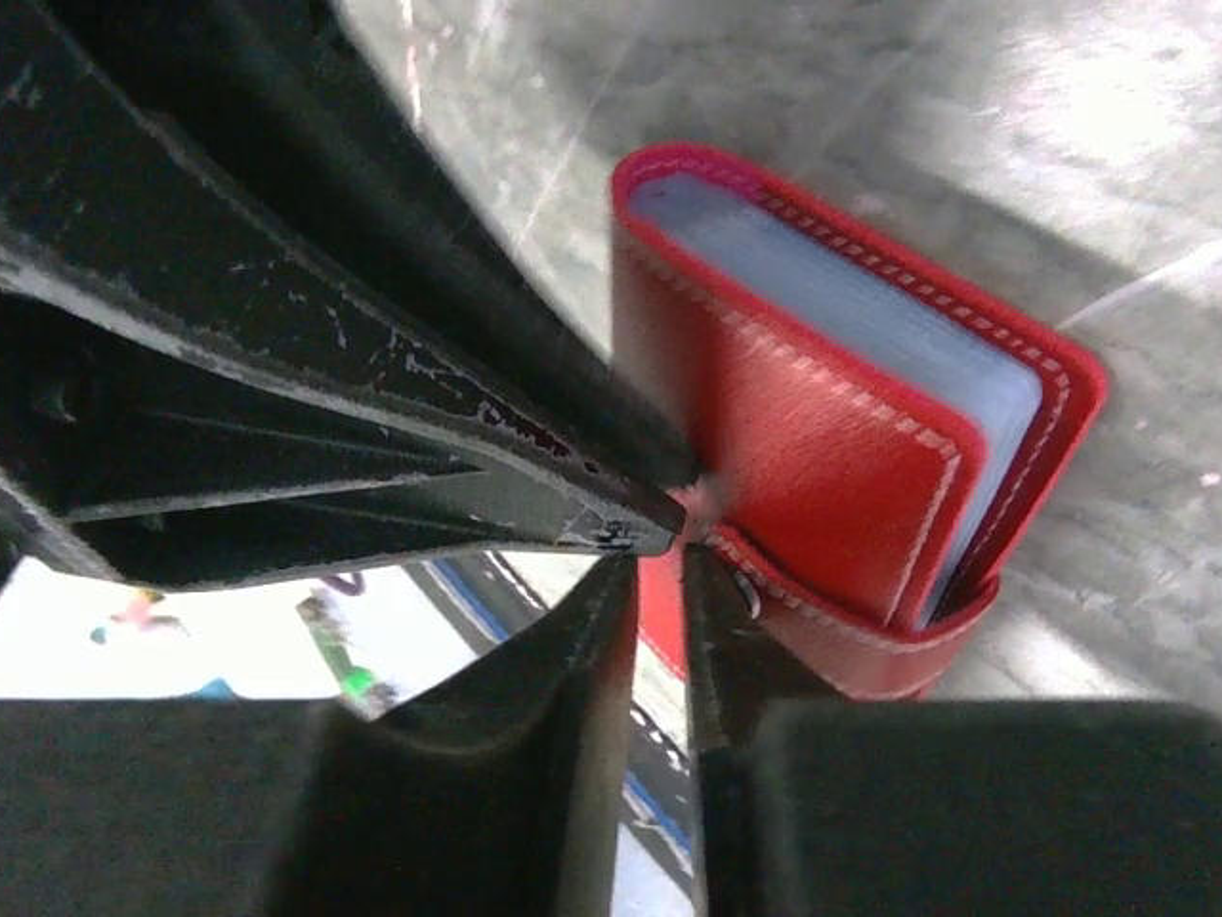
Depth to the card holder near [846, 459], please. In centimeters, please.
10.6 centimeters.
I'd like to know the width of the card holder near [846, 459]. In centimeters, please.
6.8 centimeters.
